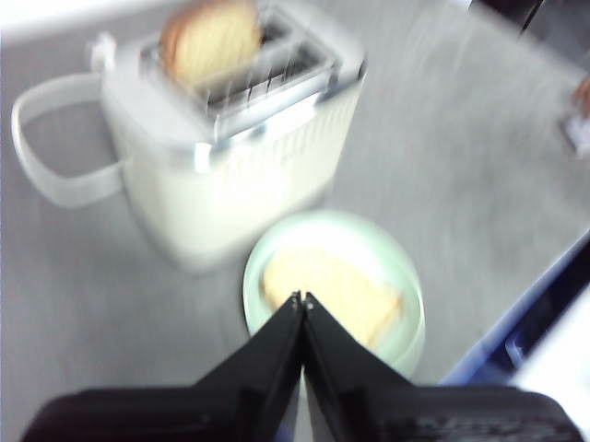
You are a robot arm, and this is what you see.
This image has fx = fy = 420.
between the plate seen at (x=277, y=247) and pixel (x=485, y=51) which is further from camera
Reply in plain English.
Comparing how far the plate seen at (x=277, y=247) and pixel (x=485, y=51) are from the camera, the farther is pixel (x=485, y=51).
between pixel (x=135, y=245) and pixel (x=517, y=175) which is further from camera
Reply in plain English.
Comparing how far pixel (x=135, y=245) and pixel (x=517, y=175) are from the camera, the farther is pixel (x=517, y=175).
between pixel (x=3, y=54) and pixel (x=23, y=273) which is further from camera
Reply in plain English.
Comparing how far pixel (x=3, y=54) and pixel (x=23, y=273) are from the camera, the farther is pixel (x=3, y=54).
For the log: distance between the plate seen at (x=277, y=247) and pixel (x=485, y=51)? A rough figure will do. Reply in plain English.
The segment joining the plate seen at (x=277, y=247) and pixel (x=485, y=51) has a length of 644mm.
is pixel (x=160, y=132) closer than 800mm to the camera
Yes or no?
yes
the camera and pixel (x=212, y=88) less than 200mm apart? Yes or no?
no
